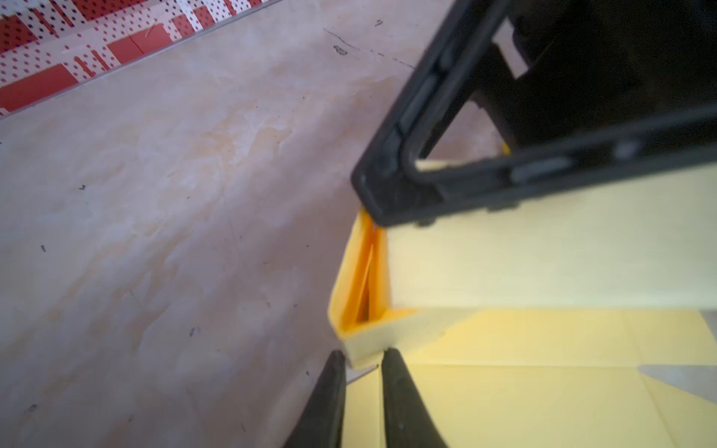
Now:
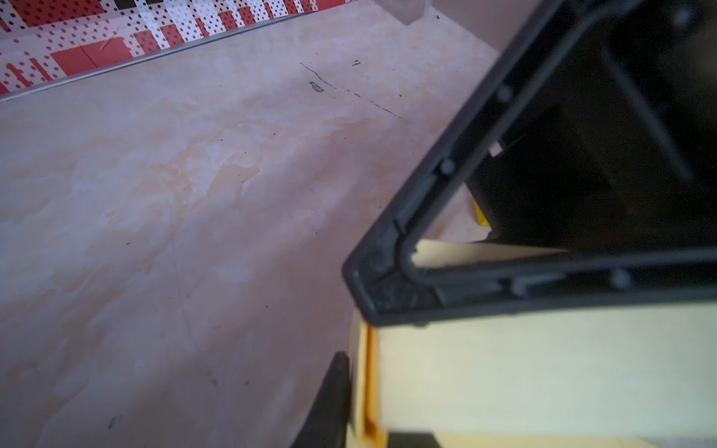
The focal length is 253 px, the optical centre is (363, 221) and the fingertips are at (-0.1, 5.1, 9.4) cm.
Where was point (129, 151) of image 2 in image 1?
[180, 122]
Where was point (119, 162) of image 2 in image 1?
[172, 132]
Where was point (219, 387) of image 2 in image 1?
[272, 308]
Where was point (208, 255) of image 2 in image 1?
[254, 204]
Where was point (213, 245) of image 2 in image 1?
[258, 196]
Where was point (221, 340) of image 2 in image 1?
[271, 272]
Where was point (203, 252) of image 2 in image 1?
[249, 203]
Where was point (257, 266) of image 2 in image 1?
[297, 213]
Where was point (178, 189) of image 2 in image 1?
[223, 151]
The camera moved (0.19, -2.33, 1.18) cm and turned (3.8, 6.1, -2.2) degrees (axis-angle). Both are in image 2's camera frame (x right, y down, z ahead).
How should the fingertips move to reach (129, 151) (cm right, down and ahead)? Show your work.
Same point in image 1: (180, 122)
Lens distortion: small, but non-square pixels can throw off triangulation
Estimated depth ≈ 20.4 cm
Right of the camera ≈ -18.9 cm
Down from the camera ≈ -5.3 cm
From the fingertips = (right, down, depth) − fingertips = (-18.9, -5.3, 20.4) − (-0.1, 5.1, 9.4) = (-18.8, -10.4, 11.0) cm
Between the fingers? no
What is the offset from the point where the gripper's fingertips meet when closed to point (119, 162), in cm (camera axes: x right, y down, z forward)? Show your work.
Same point in image 1: (172, 132)
Lens distortion: small, but non-square pixels can throw off triangulation
Estimated depth ≈ 19.7 cm
Right of the camera ≈ -19.1 cm
Down from the camera ≈ -4.3 cm
From the fingertips = (right, down, depth) − fingertips = (-19.1, -4.3, 19.7) − (-0.1, 5.1, 9.4) = (-19.0, -9.4, 10.3) cm
Between the fingers? no
